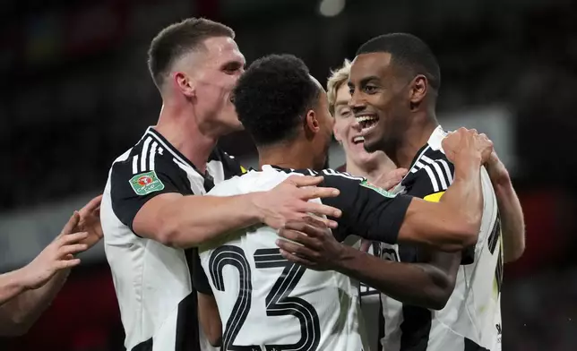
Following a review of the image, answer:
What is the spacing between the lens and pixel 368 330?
5812 millimetres

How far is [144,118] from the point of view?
18.7m

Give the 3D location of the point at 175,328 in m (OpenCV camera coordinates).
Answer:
(-0.38, 0.51, 6.09)

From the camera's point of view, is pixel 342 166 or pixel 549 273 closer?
pixel 342 166

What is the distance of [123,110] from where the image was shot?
19.3 meters

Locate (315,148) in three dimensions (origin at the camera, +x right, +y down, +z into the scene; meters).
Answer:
(0.08, -0.08, 5.29)

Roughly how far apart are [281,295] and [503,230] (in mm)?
1883

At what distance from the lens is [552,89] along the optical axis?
649 inches

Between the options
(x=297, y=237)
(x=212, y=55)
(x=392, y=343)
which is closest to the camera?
(x=297, y=237)

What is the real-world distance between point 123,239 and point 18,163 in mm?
13551

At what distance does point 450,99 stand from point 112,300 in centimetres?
369

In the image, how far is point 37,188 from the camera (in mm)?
19234

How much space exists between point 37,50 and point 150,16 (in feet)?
5.42

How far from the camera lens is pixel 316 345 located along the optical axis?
16.4 feet

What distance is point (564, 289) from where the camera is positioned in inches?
593

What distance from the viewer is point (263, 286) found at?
16.6 ft

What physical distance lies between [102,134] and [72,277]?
2123 millimetres

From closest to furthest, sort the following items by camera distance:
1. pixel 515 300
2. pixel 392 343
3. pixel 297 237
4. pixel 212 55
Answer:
pixel 297 237
pixel 392 343
pixel 212 55
pixel 515 300

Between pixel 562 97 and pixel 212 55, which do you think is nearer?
pixel 212 55

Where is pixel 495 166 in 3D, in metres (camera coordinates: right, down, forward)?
(0.71, -0.03, 6.25)

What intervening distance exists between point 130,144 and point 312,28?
7.95ft

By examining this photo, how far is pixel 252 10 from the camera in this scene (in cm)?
2014

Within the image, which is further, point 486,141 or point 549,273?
point 549,273
